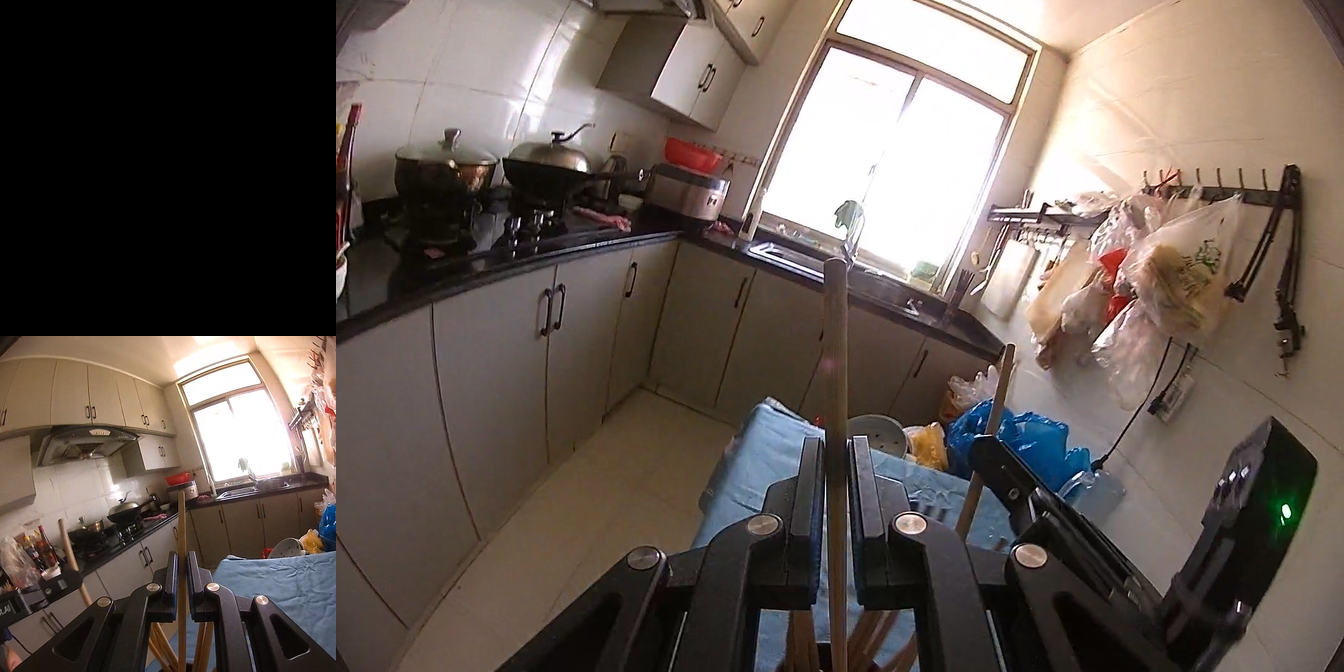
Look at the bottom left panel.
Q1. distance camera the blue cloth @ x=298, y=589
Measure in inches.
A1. 10.2 in

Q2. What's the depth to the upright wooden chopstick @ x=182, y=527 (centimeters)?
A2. 13.3 cm

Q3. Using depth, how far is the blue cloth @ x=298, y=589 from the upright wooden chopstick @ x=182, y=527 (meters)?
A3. 0.402 m

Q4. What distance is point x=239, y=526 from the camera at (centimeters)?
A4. 138.3 cm

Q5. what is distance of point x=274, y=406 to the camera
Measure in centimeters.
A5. 129.6 cm

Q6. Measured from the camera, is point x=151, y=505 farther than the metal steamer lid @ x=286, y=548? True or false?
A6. true

